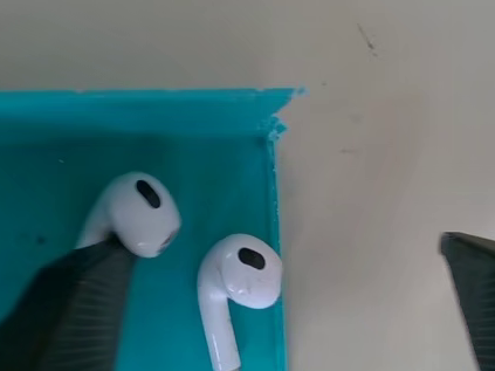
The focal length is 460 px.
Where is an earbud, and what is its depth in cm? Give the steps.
Pixel: (136, 208)
Opposite edges: (93, 207), (180, 220)
Size in pixels = √((180 − 93)² + (220 − 207)²) = 88 px
Actual size ≈ 1.8 cm
Depth = focal length × actual size / size in pixels = 460 × 1.8 / 88 = 9.4 cm
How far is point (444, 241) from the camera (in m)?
0.10
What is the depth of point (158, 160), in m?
0.10
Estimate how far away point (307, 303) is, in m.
0.12
